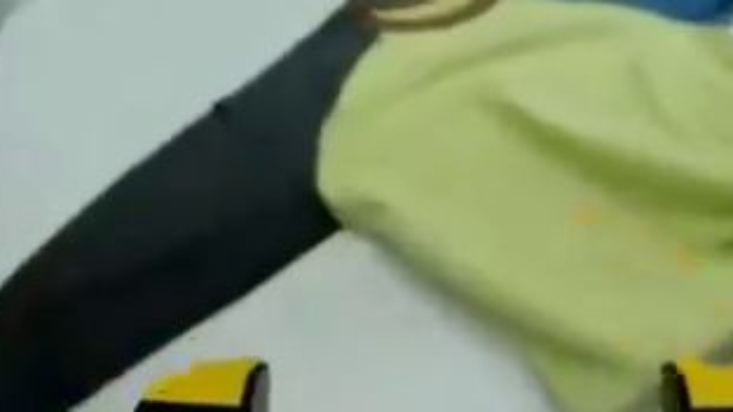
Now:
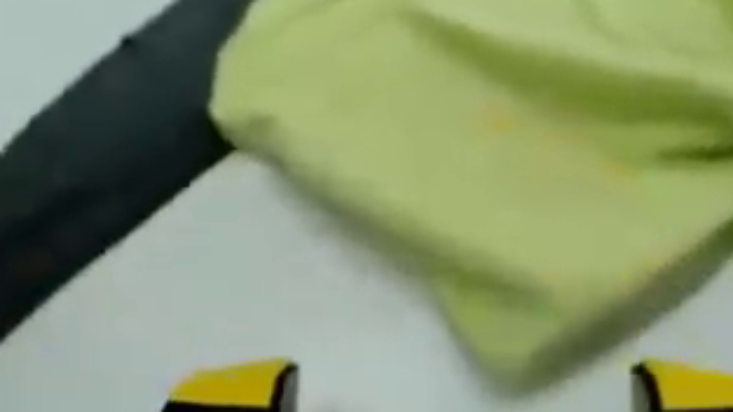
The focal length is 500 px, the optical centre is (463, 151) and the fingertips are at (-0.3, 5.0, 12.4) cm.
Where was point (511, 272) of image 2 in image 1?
[594, 343]
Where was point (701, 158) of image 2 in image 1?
out of view
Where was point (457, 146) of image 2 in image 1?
[543, 234]
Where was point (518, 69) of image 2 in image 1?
[589, 160]
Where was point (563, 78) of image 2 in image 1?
[630, 171]
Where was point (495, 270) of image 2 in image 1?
[580, 341]
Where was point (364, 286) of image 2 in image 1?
[469, 359]
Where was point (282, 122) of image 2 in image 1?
[395, 207]
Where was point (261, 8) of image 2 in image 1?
[353, 89]
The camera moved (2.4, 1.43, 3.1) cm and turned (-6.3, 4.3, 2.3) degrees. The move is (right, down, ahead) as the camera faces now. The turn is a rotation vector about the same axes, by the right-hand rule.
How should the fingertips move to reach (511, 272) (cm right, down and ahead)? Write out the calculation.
Same point in image 1: (594, 343)
Lens distortion: too large to triangulate
Depth: about 15.6 cm
Right of the camera = (x - centre x) * depth / focal length = (511 - 463) * 15.6 / 500 = 1.5 cm
Down from the camera = (y - centre y) * depth / focal length = (272 - 151) * 15.6 / 500 = 3.8 cm
Offset = (right, down, depth) - fingertips = (1.5, 3.8, 15.6) - (-0.3, 5.0, 12.4) = (1.8, -1.2, 3.2) cm
Between the fingers? no
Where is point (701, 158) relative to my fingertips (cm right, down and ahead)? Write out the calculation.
Same point in image 1: out of view, so can't triangulate
Depth: about 19.3 cm
Right of the camera: about 10.0 cm
Down from the camera: about 0.3 cm
Offset = (right, down, depth) - fingertips = (10.0, 0.3, 19.3) - (-0.3, 5.0, 12.4) = (10.3, -4.7, 6.9) cm
Between the fingers? no
